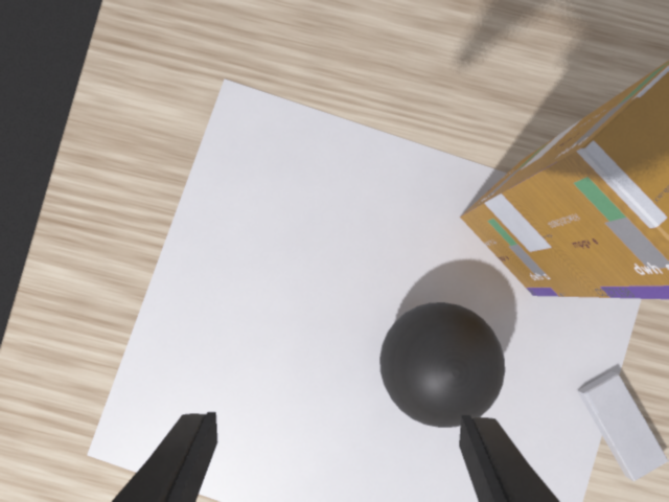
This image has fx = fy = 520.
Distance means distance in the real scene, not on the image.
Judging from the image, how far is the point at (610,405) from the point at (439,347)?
14.3 cm
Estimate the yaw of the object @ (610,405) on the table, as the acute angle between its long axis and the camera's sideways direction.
61°
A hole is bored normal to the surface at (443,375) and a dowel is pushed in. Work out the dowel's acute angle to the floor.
81°
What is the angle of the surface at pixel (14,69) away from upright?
90°
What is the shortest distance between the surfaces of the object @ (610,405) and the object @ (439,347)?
6.8 cm
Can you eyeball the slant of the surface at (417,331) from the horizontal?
50°
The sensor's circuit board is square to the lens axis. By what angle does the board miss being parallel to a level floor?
4°
